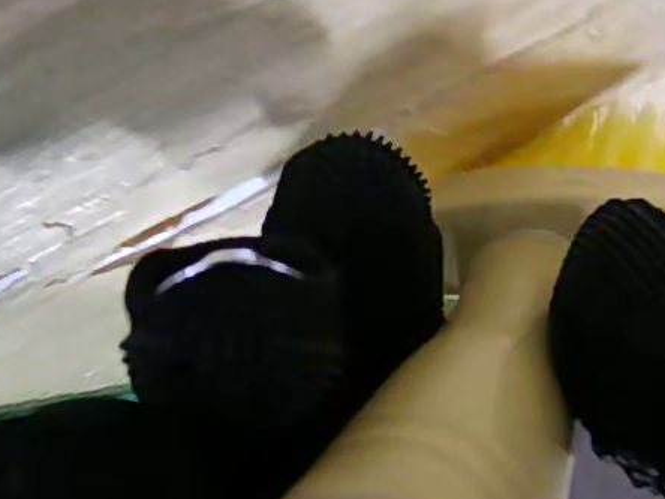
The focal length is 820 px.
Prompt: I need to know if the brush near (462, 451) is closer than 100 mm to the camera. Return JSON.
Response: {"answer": true}

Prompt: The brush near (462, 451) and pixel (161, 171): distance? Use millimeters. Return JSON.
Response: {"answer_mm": 64}

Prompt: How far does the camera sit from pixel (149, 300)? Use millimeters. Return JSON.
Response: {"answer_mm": 68}

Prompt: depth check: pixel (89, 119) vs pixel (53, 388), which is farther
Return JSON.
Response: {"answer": "pixel (53, 388)"}

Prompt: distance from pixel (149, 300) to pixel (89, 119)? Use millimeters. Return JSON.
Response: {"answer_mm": 36}

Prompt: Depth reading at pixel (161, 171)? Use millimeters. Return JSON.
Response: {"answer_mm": 117}

